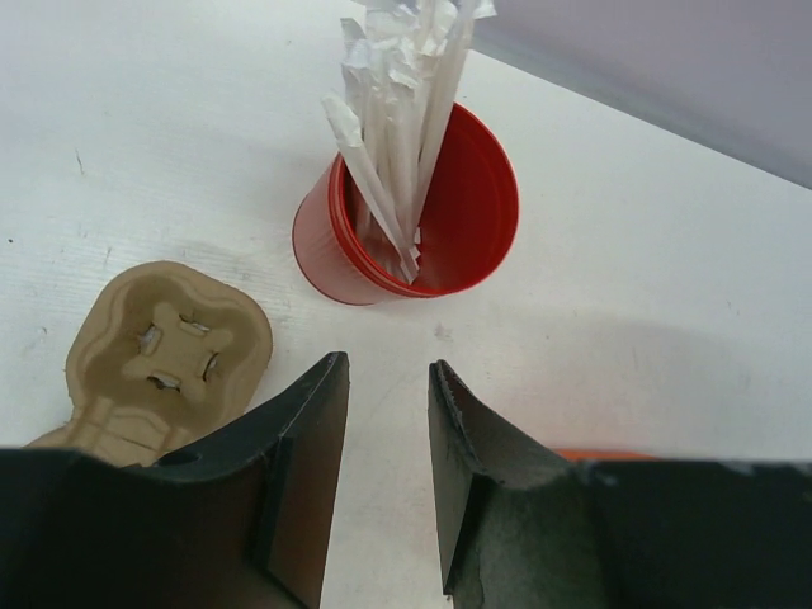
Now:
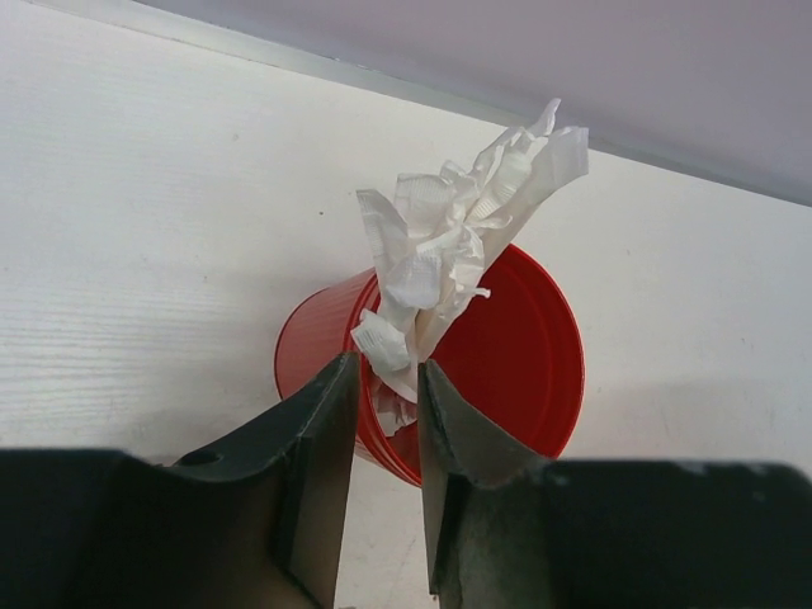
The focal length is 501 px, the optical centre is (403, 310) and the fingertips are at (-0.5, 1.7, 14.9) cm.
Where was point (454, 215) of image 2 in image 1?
[403, 41]
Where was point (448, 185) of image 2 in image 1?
[398, 18]
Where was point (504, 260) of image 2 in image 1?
[460, 123]
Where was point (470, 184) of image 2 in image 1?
[413, 20]
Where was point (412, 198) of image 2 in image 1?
[377, 29]
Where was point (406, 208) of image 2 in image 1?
[372, 36]
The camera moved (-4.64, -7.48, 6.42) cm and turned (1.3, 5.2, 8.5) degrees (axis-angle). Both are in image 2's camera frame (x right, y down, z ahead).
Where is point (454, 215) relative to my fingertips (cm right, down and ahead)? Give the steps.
In image 1: (403, 41)
Lens distortion: small
With the camera's turn undone = (403, 41) rotated by (-1.3, -5.2, -8.5) degrees = (319, 60)
Shift in y = 60 - 215 = -155 px
Pixels from centre = 60 - 310 = -250 px
Depth = (focal length · move down - pixels from centre · move ahead) / shift = (501 · (-7.48) - (-250) · 6.42) / (-155) = (-3747.48 - (-1605)) / (-155) = -2142.48 / (-155) = 13.8 cm
Right of the camera = (x - centre x) · depth / focal length = (454 - 403) · 13.8 / 501 = 1.4 cm
Down from the camera = (y - centre y) · depth / focal length = (215 - 310) · 13.8 / 501 = -2.6 cm
From the fingertips = (right, down, depth) - fingertips = (1.4, -2.6, 13.8) - (-0.5, 1.7, 14.9) = (1.9, -4.3, -1.1) cm
Is that point where the fingertips would close? no
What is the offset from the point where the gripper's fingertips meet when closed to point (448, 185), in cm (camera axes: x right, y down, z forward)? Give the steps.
In image 1: (398, 18)
Lens distortion: small
With the camera's turn undone = (398, 18) rotated by (-1.3, -5.2, -8.5) degrees = (311, 38)
Shift in y = 38 - 185 = -147 px
Pixels from centre = 38 - 310 = -272 px
Depth = (focal length · move down - pixels from centre · move ahead) / shift = (501 · (-7.48) - (-272) · 6.42) / (-147) = (-3747.48 - (-1746.24)) / (-147) = -2001.24 / (-147) = 13.6 cm
Right of the camera = (x - centre x) · depth / focal length = (448 - 403) · 13.6 / 501 = 1.2 cm
Down from the camera = (y - centre y) · depth / focal length = (185 - 310) · 13.6 / 501 = -3.4 cm
From the fingertips = (right, down, depth) - fingertips = (1.2, -3.4, 13.6) - (-0.5, 1.7, 14.9) = (1.7, -5.1, -1.3) cm
Is that point where the fingertips would close? no
